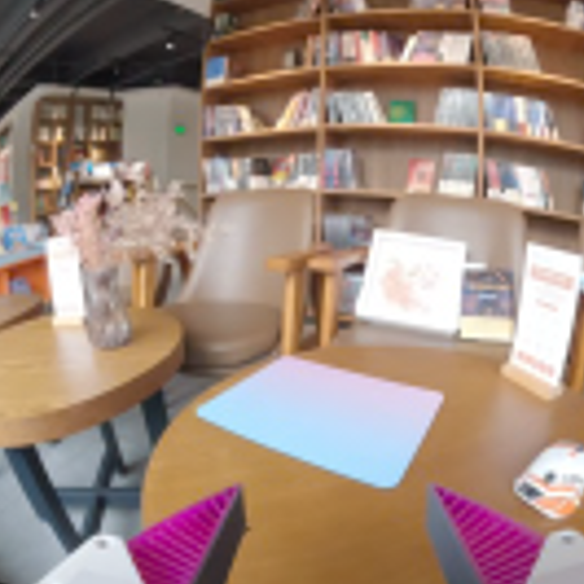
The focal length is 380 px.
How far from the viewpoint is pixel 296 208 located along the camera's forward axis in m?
1.33

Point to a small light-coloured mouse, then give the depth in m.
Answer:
(559, 480), 0.253 m

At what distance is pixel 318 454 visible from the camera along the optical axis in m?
0.38

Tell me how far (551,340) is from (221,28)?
2635 mm

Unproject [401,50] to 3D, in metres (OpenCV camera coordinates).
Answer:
(0.562, -1.410, 1.808)

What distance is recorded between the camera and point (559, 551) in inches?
2.73

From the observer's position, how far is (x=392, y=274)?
1.11 m

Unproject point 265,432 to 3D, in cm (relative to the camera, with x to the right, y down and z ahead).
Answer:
(-3.3, 15.8, 41.7)

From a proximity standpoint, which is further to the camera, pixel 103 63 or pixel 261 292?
pixel 103 63

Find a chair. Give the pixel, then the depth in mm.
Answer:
[327,300], 1031 mm

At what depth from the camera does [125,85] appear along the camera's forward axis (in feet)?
16.66

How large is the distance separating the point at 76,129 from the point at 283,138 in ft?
14.74

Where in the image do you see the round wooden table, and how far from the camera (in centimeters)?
(331, 537), 26.7 centimeters

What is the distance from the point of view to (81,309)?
823 millimetres

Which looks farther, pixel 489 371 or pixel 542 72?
pixel 542 72

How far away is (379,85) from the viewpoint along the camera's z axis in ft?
6.72

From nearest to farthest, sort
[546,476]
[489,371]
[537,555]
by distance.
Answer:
1. [537,555]
2. [546,476]
3. [489,371]

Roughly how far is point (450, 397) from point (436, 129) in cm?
171.7

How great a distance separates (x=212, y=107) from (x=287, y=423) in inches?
95.12

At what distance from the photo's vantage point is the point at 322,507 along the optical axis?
0.30 m
